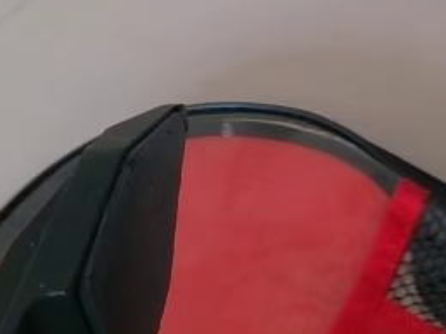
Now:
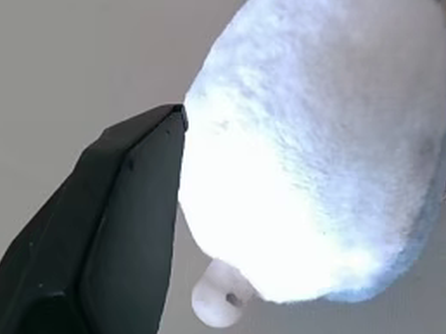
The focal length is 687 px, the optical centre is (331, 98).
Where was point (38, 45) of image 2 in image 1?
out of view
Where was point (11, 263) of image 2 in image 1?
on the gripper
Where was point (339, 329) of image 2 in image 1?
out of view
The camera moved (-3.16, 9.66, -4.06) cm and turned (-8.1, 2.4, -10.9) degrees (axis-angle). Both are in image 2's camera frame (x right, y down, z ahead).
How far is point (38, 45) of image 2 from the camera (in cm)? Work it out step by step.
In image 1: out of view, so can't triangulate
Estimated depth ≈ 25.5 cm
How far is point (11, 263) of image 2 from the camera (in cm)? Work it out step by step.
In image 1: it moves with the camera, so can't triangulate
Estimated depth ≈ 8.0 cm
